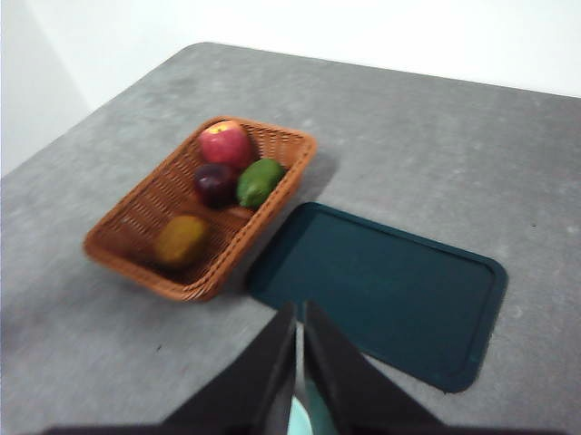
Lining my fingers up with the dark purple fruit at [216, 181] takes a sideways move of 106 mm left.
Horizontally, the dark teal flat plate at [381, 290] is offset from the gripper to the right.
To center on the orange-brown fruit at [180, 237], the arm must translate left.
The side offset from the fingertips to the green fruit at [260, 179] works out to 47 mm left.
The forward offset of the dark purple fruit at [216, 181] from the gripper's fingertips along the tool axis is 410 mm.
